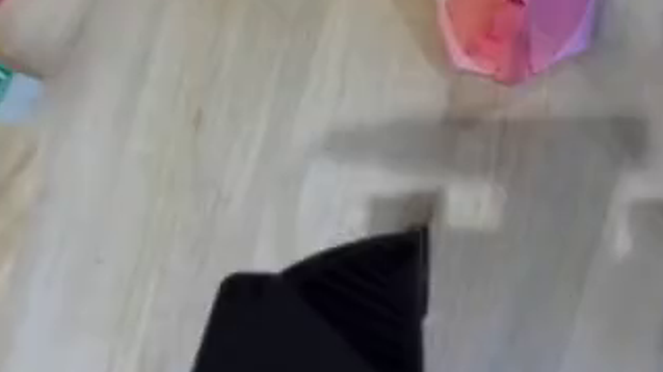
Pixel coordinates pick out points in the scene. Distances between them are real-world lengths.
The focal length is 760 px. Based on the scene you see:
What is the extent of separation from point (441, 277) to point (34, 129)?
25.5 cm

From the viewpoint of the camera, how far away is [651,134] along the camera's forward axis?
39.4 centimetres

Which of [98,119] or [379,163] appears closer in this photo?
[379,163]

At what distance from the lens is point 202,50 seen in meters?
0.450

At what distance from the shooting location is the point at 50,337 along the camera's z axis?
0.471 metres

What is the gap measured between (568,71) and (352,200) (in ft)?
0.461

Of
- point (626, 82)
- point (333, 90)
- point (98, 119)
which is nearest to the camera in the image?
point (626, 82)

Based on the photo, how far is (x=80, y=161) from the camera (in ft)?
1.531

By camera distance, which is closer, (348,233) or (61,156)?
(348,233)

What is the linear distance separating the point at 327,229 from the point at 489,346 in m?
0.112

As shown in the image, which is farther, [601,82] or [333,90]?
[333,90]

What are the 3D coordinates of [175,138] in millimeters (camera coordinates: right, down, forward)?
(-88, -28, 454)

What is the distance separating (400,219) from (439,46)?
0.326ft

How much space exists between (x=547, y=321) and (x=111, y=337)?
0.252m

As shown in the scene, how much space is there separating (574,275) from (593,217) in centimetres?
3.4

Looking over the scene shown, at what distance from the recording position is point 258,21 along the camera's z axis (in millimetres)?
442

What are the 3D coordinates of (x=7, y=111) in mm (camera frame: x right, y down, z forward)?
(-180, -42, 453)

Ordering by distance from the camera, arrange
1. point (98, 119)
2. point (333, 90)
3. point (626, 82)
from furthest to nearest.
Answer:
point (98, 119) → point (333, 90) → point (626, 82)

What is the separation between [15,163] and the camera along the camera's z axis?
1.560 feet

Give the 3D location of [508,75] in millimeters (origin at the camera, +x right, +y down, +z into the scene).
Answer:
(92, -57, 384)

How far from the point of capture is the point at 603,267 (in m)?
0.400

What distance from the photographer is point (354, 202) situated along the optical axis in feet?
1.411

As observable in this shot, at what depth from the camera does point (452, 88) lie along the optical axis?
1.372 feet
